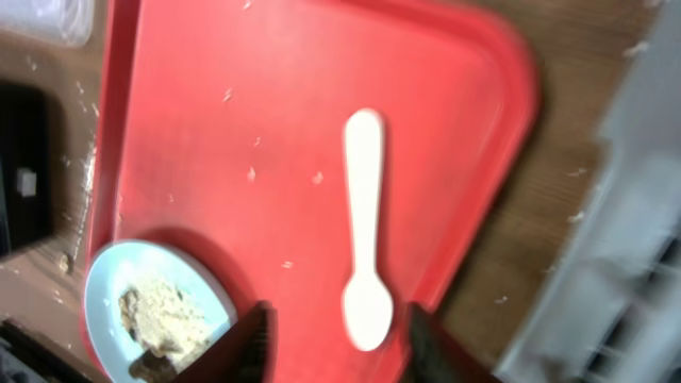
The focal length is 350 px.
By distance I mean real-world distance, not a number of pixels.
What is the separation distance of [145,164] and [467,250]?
268 millimetres

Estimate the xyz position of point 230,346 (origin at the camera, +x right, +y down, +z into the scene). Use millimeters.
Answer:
(-21, 30, 66)

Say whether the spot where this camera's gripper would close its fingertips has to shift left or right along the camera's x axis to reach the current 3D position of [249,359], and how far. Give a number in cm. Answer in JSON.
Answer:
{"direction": "left", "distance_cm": 1.9}

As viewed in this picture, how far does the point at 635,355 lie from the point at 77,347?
521 mm

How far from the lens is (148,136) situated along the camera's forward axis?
0.950ft

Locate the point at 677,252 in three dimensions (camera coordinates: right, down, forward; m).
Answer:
(0.163, 0.030, 0.164)

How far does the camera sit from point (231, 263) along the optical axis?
282mm

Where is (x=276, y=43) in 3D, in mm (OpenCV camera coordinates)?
(-41, -99, 231)

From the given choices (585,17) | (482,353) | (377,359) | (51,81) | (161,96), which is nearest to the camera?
(585,17)

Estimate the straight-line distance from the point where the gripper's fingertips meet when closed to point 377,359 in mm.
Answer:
181

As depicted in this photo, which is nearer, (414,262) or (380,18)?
(380,18)

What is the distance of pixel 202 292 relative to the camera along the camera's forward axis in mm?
293

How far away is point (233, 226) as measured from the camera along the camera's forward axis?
274 mm

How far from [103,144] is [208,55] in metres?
0.13

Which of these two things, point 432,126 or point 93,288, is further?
point 93,288

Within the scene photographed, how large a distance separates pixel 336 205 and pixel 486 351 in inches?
5.37

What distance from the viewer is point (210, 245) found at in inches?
11.32

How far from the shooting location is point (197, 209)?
0.28 meters

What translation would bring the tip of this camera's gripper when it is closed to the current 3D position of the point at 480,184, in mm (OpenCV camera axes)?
(82, -38, 103)

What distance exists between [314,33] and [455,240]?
15.7 cm

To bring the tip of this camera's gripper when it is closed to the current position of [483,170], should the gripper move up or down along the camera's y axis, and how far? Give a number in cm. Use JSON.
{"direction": "up", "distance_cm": 4.6}

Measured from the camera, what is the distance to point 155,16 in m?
0.26

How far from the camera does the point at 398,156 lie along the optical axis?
0.22 m

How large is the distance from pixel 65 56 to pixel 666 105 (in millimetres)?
435

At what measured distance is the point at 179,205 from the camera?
0.29 meters

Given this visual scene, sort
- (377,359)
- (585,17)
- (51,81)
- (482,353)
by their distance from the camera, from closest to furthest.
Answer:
(585,17) < (482,353) < (377,359) < (51,81)

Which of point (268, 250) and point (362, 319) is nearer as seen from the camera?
point (362, 319)
